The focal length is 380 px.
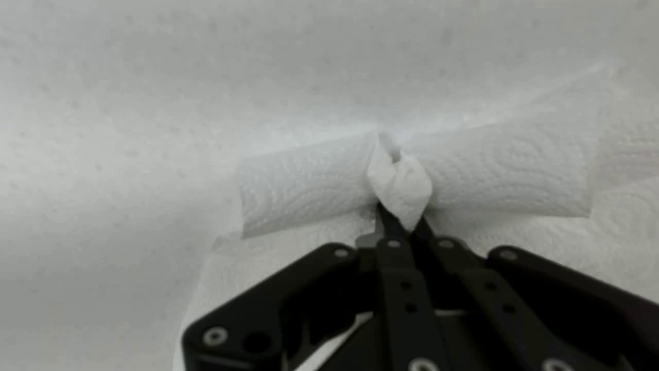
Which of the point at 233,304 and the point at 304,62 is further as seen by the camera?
the point at 304,62

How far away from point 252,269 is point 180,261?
0.04m

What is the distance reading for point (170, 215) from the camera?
0.19 meters

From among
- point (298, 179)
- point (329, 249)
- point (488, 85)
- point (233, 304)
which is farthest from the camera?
point (298, 179)

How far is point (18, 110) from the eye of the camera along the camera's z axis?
164 mm

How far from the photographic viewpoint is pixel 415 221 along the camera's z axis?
0.15 meters

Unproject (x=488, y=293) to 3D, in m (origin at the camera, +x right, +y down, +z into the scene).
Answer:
(0.040, 0.027, 0.095)

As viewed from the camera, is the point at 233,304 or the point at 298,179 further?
the point at 298,179

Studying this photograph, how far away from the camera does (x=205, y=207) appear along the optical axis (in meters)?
0.18

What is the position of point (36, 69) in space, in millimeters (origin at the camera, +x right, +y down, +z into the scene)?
(-120, -48, 154)

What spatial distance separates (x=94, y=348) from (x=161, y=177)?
0.506ft

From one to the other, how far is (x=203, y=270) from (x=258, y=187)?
6.7 cm

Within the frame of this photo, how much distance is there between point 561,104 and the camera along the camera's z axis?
0.491ft

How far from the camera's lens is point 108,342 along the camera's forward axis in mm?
245

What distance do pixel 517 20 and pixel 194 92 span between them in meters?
0.12

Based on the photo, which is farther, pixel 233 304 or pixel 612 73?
pixel 612 73

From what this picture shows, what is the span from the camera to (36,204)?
190mm

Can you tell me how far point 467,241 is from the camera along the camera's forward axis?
6.77 inches

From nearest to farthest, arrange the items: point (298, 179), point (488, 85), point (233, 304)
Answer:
point (233, 304)
point (488, 85)
point (298, 179)

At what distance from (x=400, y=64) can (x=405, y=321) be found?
9.6 cm

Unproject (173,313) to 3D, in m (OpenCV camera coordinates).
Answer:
(-0.094, 0.075, 0.225)

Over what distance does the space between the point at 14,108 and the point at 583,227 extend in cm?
25.7

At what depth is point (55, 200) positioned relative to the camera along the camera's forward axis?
18.8 centimetres
